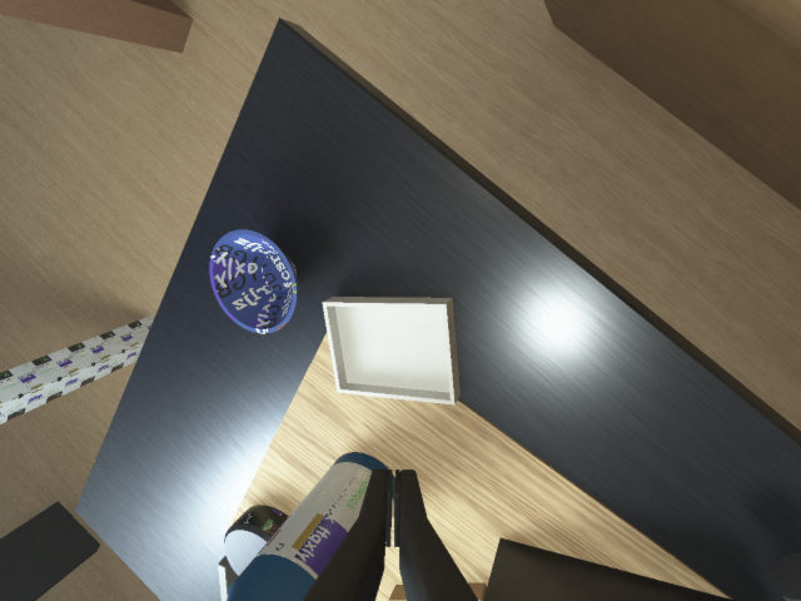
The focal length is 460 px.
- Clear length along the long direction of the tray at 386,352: 94 mm
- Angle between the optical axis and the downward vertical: 29°
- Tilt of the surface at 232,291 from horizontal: 56°
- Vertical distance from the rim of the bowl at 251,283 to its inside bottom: 31 mm
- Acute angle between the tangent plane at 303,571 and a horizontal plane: 89°
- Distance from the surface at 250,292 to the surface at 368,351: 110 mm
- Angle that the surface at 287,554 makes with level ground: 90°
